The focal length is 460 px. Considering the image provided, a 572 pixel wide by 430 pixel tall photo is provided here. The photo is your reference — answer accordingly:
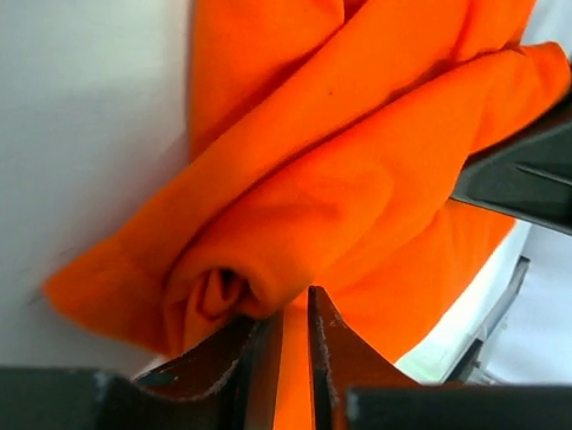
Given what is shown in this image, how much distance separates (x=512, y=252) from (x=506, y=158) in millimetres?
407

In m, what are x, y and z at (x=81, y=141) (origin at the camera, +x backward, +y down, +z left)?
(-0.093, -0.014, 0.040)

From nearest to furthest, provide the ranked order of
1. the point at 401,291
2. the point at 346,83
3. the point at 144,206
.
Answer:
the point at 144,206 < the point at 346,83 < the point at 401,291

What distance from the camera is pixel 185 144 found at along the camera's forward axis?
4.46 inches

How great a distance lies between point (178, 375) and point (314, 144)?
8.3 cm

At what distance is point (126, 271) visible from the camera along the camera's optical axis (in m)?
0.111

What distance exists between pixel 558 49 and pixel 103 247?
0.716 feet

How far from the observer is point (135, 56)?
95 mm

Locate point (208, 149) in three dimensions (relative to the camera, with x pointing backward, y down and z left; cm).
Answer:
(-11.5, -1.6, 1.9)

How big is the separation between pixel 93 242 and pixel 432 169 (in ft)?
0.384

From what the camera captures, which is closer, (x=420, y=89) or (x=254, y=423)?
(x=254, y=423)

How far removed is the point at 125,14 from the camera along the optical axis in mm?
90

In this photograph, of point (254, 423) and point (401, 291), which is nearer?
point (254, 423)

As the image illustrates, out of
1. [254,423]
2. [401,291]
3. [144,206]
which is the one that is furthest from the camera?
[401,291]

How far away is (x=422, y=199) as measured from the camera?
6.68 inches

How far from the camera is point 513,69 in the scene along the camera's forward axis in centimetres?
19.2

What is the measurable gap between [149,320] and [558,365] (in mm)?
850

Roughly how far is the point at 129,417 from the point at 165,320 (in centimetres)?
8.4

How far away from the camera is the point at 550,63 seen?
0.680 ft

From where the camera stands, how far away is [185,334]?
0.121m

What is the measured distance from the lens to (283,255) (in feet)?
0.397

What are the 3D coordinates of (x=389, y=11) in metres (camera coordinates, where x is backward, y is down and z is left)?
(-0.142, -0.062, -0.032)

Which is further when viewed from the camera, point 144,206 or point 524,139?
point 524,139
